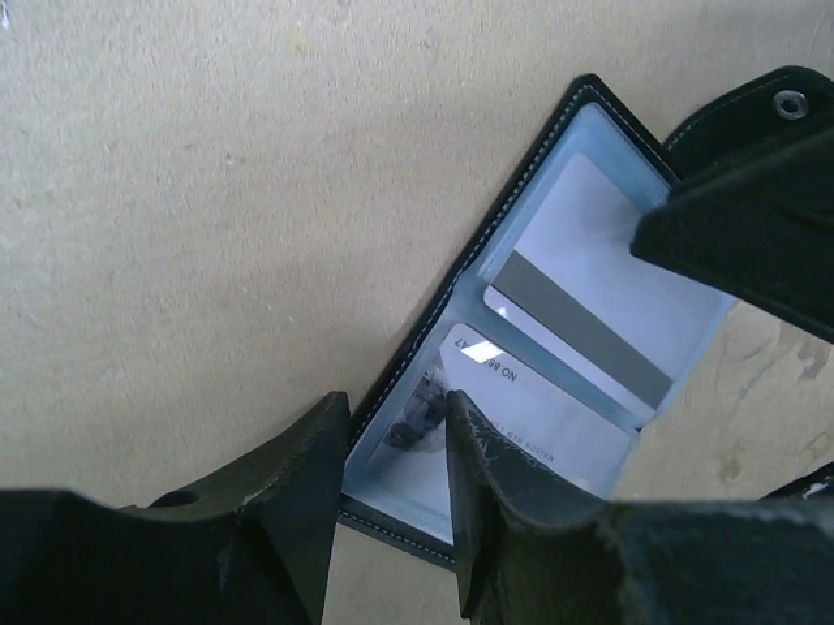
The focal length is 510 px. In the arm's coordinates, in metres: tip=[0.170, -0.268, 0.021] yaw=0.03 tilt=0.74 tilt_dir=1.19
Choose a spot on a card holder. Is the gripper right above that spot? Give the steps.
Card holder: at (571, 339)
Where the gripper would land: (392, 399)
Gap right in the image: about 0.058 m
Gap up in the image: about 0.015 m
Image right, in the arm's axes = (cos(yaw), sin(yaw)) = (cos(0.03), sin(0.03)) = (1.000, 0.030)
Image up, in the arm's axes = (-sin(yaw), cos(yaw)) = (-0.030, 1.000)
Move = gap right * image right + gap up * image up = 0.058 * (1.000, 0.030) + 0.015 * (-0.030, 1.000) = (0.058, 0.017) m
Goal = tip + move = (0.170, -0.268) + (0.058, 0.017) = (0.228, -0.251) m
Length of the move = sqrt(0.058^2 + 0.017^2) = 0.060 m
Lined up (within 0.02 m)? 0.060 >= 0.02, so no
